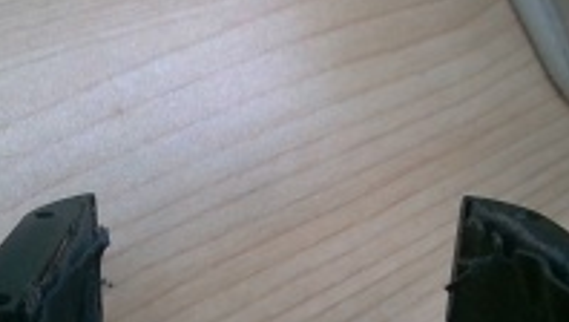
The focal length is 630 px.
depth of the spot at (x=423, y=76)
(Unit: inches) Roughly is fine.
7 in

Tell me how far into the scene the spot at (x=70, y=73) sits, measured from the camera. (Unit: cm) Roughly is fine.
13 cm

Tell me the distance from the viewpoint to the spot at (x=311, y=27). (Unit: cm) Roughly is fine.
16 cm

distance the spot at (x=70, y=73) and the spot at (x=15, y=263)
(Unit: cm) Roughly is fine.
6 cm

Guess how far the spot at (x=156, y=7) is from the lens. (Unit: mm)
142 mm

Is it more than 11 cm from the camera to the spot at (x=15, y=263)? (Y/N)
N

